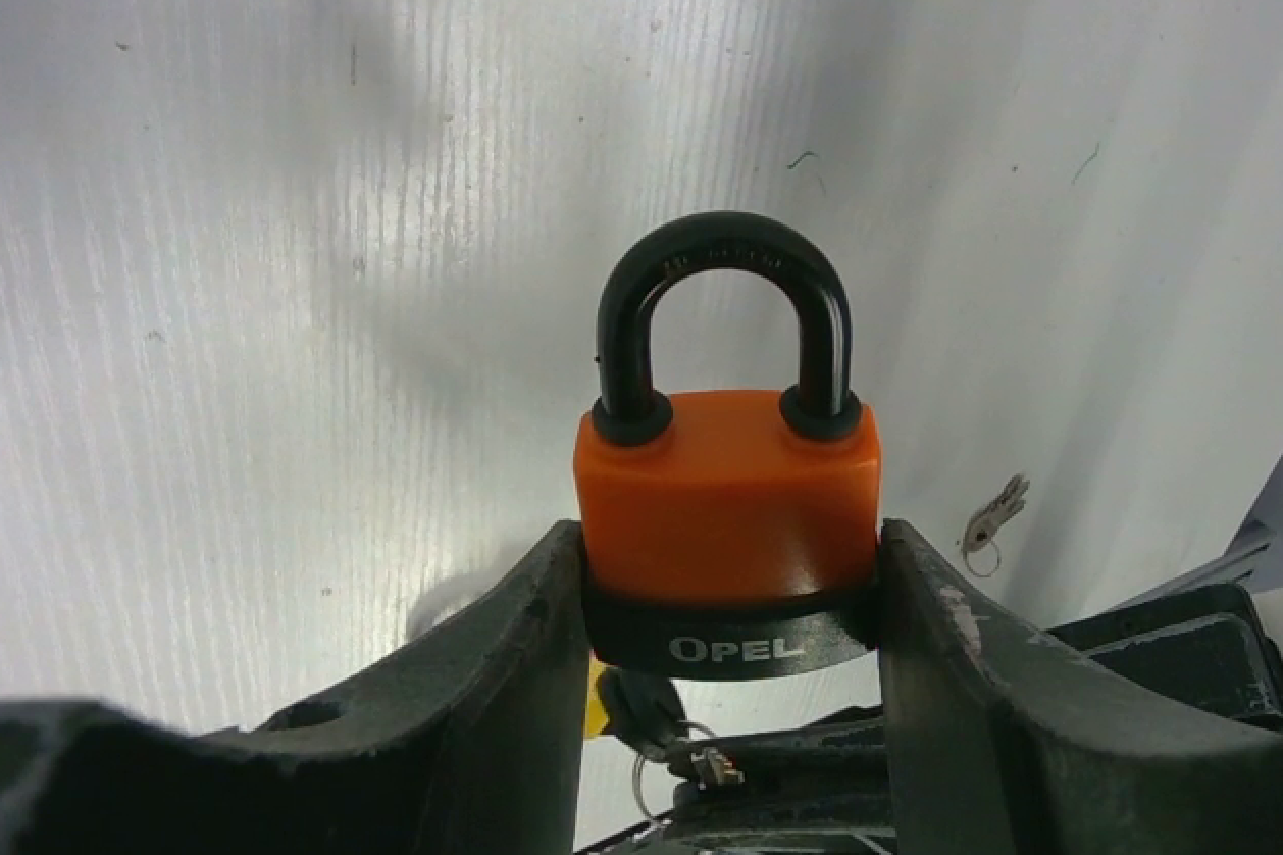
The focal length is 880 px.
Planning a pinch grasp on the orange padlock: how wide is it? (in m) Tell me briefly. The breadth of the orange padlock is about 0.040 m.
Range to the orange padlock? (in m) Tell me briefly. In this image, the depth of the orange padlock is roughly 0.115 m.
